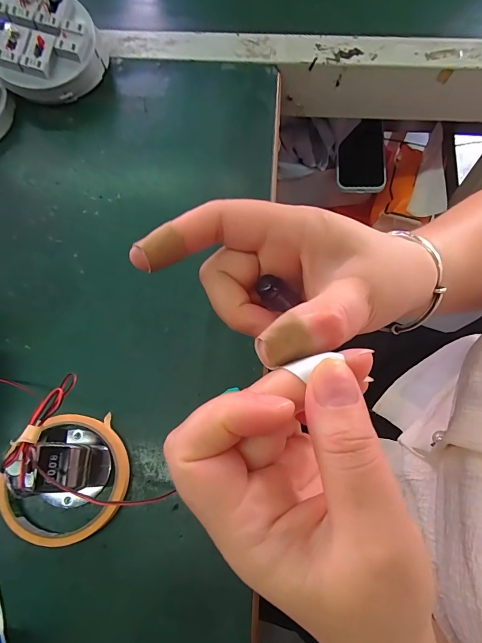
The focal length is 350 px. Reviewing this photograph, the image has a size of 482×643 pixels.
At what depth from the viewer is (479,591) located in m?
0.151

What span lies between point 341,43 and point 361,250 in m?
0.344

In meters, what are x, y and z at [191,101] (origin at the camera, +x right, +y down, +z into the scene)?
(-0.049, -0.227, 0.405)

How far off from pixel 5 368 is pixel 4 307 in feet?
0.187

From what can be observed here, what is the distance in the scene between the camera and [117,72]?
0.407 m

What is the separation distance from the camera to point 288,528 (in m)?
0.108

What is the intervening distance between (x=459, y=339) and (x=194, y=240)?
33.2 cm

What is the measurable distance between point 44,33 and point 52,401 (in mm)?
347

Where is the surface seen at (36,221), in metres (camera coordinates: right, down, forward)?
(-0.183, -0.087, 0.348)

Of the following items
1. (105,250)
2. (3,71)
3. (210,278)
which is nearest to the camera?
(210,278)

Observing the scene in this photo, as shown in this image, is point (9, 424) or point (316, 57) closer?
point (9, 424)

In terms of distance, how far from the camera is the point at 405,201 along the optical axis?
573mm

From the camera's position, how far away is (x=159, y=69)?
403 mm

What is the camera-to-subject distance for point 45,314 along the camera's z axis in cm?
31.1

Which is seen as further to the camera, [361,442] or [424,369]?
[424,369]

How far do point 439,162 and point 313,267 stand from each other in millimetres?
520

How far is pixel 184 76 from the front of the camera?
40.1cm

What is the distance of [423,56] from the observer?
0.384 metres

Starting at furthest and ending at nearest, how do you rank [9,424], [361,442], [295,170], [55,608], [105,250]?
[295,170]
[105,250]
[9,424]
[55,608]
[361,442]

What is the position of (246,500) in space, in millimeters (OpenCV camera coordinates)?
(2, 59, 109)

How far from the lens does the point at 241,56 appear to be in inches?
15.77

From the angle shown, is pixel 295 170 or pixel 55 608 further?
pixel 295 170

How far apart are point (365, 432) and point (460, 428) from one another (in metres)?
0.134
